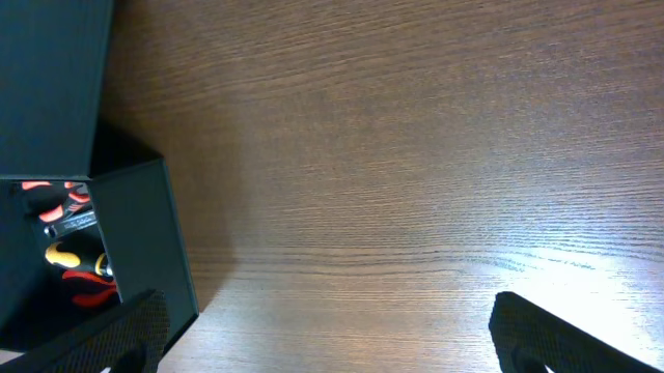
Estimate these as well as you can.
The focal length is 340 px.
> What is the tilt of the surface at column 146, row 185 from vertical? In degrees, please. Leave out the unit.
2
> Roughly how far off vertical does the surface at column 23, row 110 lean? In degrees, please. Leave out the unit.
64
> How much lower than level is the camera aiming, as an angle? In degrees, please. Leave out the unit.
68
